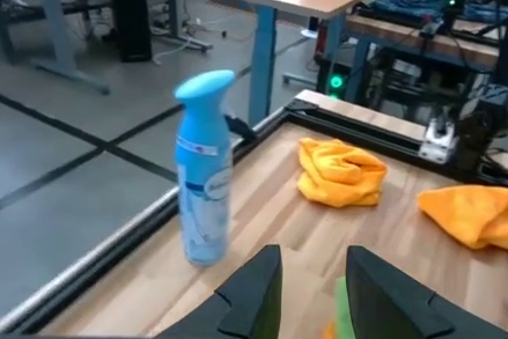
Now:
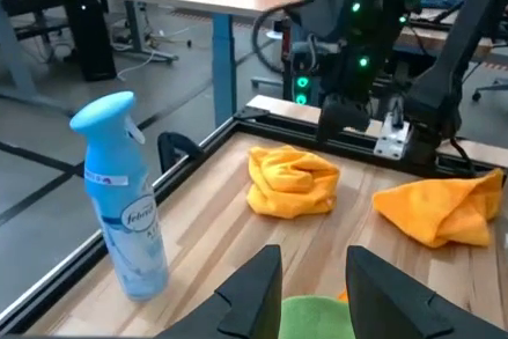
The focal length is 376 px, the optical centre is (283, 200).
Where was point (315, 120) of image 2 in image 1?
[361, 119]
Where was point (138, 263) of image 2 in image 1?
[208, 229]
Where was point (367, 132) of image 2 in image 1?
[411, 135]
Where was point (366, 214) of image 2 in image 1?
[409, 211]
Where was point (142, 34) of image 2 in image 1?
[180, 20]
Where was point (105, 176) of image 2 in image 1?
[198, 145]
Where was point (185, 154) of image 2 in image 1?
[240, 137]
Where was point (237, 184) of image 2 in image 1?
[288, 170]
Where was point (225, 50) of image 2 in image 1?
[266, 43]
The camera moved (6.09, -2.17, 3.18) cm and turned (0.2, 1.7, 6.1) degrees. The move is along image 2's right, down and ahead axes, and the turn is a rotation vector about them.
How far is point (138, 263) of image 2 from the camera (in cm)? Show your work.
Match in image 1: (208, 229)
Lens distortion: small
Corrected for the turn = (208, 229) rotated by (-0.2, -1.7, -6.1) degrees = (200, 239)
Shift in x = 200 - 138 = 62 px
Pixels from centre = 200 - 283 = -83 px
Depth = (focal length * move right - pixels from centre * move ahead) / shift = (376 * 6.09 - (-83) * 3.18) / 62 = (2289.84 - (-263.94)) / 62 = 2553.78 / 62 = 41.2 cm
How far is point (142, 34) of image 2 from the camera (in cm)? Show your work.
Match in image 1: (180, 20)
Lens distortion: small
Corrected for the turn = (180, 20) rotated by (-0.2, -1.7, -6.1) degrees = (149, 33)
Shift in x = 149 - 142 = 7 px, too small to triangulate
Depth ~ 360.8 cm
